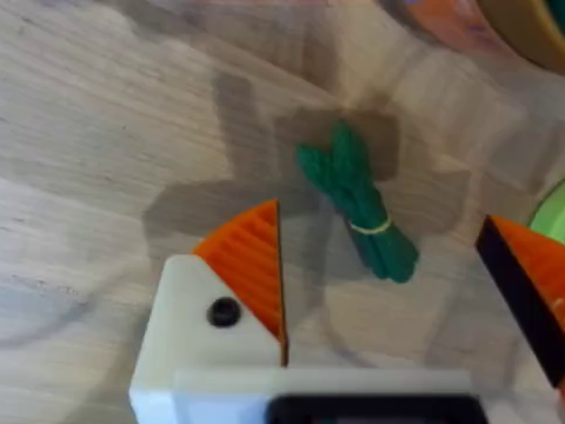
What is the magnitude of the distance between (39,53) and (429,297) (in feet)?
0.833

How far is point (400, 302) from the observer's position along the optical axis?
278mm

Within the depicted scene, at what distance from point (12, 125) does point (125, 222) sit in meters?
0.061

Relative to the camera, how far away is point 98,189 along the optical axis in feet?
0.637

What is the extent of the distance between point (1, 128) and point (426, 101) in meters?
0.199

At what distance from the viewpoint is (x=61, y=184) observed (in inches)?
7.43

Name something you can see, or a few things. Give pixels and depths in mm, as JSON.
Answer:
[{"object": "table", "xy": [45, 153], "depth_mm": 182}, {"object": "vegetable", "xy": [358, 203], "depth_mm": 212}]

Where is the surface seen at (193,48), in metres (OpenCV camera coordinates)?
(-0.038, -0.070, 0.183)

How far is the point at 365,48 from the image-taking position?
206mm

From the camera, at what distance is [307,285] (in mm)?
251

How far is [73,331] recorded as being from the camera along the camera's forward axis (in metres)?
0.218

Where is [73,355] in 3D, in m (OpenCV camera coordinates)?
(-0.110, 0.075, 0.224)

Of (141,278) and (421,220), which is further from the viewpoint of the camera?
(421,220)

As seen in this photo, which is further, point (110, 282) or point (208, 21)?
point (110, 282)

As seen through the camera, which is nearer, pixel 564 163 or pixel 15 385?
pixel 15 385

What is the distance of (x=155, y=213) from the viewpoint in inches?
8.13

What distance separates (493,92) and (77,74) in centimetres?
20.9

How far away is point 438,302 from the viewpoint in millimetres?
288
